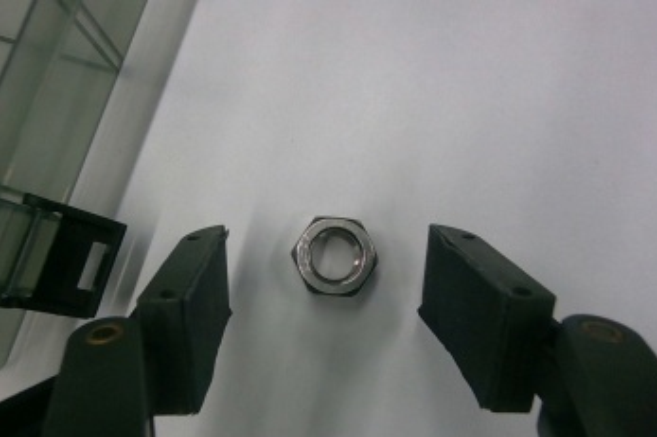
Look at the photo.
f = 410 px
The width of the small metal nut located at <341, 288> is 22 mm.
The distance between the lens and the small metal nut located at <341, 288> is 108 mm.
